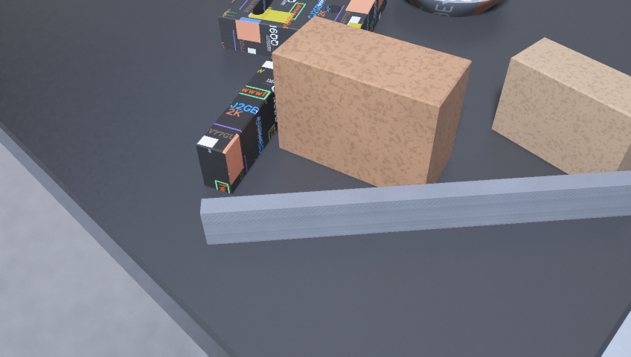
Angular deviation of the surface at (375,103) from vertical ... 0°
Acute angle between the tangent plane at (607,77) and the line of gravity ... 90°
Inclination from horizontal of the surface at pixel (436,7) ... 54°
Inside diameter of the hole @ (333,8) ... 1.0 cm
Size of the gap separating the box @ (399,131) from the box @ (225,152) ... 0.7 cm
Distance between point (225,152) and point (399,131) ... 8.0 cm
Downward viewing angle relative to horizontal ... 45°
